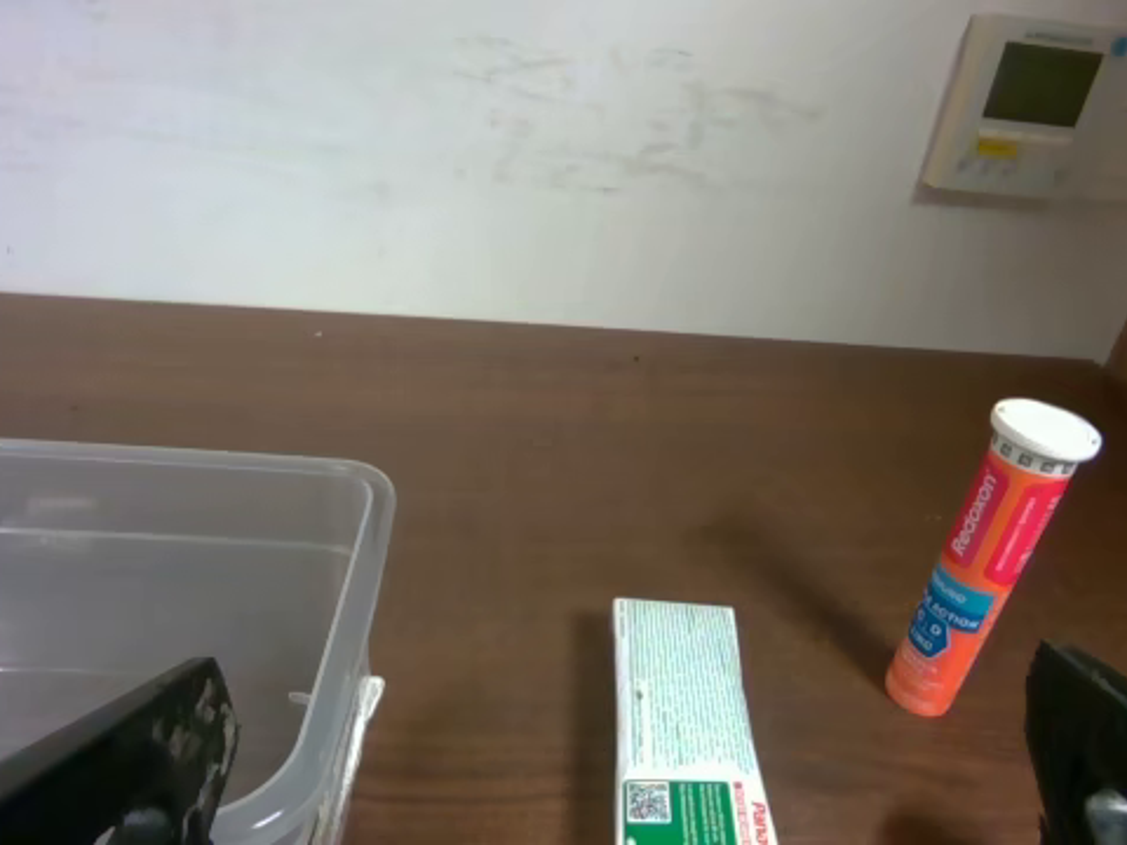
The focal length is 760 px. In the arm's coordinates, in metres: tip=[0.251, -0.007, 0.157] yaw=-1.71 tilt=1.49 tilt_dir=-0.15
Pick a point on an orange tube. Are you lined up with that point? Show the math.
Orange tube: pixel (1043, 442)
Spot straight below the gripper: below the image
Offset right in the image: about 0.150 m
Offset up in the image: about 0.147 m
Image right, in the arm's axes = (cos(yaw), sin(yaw)) = (cos(-1.71), sin(-1.71)) = (-0.139, -0.990)
Image up, in the arm's axes = (-sin(yaw), cos(yaw)) = (0.990, -0.139)
Move = offset right * image right + offset up * image up = 0.150 * (-0.139, -0.990) + 0.147 * (0.990, -0.139) = (0.125, -0.169) m
Goal = tip + move = (0.251, -0.007) + (0.125, -0.169) = (0.376, -0.176) m
Length of the move = sqrt(0.125^2 + (-0.169)^2) = 0.210 m
Lined up (within 0.02 m)? 0.210 >= 0.02, so no
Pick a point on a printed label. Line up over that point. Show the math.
Printed label: pixel (991, 482)
Spot straight below the gripper: below the image
Offset right in the image: about 0.144 m
Offset up in the image: about 0.154 m
Image right, in the arm's axes = (cos(yaw), sin(yaw)) = (cos(-1.71), sin(-1.71)) = (-0.139, -0.990)
Image up, in the arm's axes = (-sin(yaw), cos(yaw)) = (0.990, -0.139)
Move = offset right * image right + offset up * image up = 0.144 * (-0.139, -0.990) + 0.154 * (0.990, -0.139) = (0.132, -0.164) m
Goal = tip + move = (0.251, -0.007) + (0.132, -0.164) = (0.383, -0.171) m
Length of the move = sqrt(0.132^2 + (-0.164)^2) = 0.211 m
Already lined up (within 0.02 m)? 0.211 >= 0.02, so no
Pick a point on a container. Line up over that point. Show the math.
Container: pixel (69, 564)
Spot straight below the gripper: below the image
Offset right in the image: about -0.174 m
Offset up in the image: about 0.140 m
Image right, in the arm's axes = (cos(yaw), sin(yaw)) = (cos(-1.71), sin(-1.71)) = (-0.139, -0.990)
Image up, in the arm's axes = (-sin(yaw), cos(yaw)) = (0.990, -0.139)
Move = offset right * image right + offset up * image up = -0.174 * (-0.139, -0.990) + 0.140 * (0.990, -0.139) = (0.163, 0.153) m
Goal = tip + move = (0.251, -0.007) + (0.163, 0.153) = (0.414, 0.146) m
Length of the move = sqrt(0.163^2 + 0.153^2) = 0.224 m
Already lined up (within 0.02 m)? 0.224 >= 0.02, so no
